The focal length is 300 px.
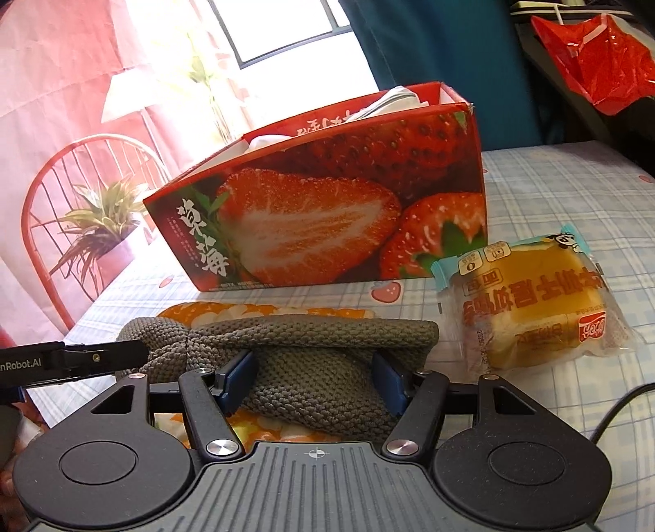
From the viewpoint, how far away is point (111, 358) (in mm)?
161

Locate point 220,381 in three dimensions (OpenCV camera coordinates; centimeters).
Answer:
(-3.1, 3.2, 9.7)

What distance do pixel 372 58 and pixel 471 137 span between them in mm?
393

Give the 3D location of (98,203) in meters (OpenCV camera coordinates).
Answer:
(-0.459, -0.177, 0.516)

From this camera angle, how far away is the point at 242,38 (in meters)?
1.60

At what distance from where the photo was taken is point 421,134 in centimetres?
16.0

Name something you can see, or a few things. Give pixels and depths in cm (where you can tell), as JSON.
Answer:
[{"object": "grey cloth", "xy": [303, 351], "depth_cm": 13.3}, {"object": "orange cloth", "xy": [229, 310]}, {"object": "wrapped bread bun", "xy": [532, 307], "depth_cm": 12.9}]

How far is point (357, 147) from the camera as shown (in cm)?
18.0

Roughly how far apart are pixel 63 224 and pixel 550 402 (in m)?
0.72

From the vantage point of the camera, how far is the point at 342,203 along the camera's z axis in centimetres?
21.2

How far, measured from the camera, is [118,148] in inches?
21.44

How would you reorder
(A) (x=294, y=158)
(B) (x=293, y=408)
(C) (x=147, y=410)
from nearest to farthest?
1. (C) (x=147, y=410)
2. (B) (x=293, y=408)
3. (A) (x=294, y=158)

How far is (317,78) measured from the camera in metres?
1.71

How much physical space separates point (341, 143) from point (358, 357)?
0.13m

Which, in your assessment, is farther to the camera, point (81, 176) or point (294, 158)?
point (81, 176)

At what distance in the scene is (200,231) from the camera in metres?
0.28

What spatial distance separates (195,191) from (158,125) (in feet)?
1.95

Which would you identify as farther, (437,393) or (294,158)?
(294,158)
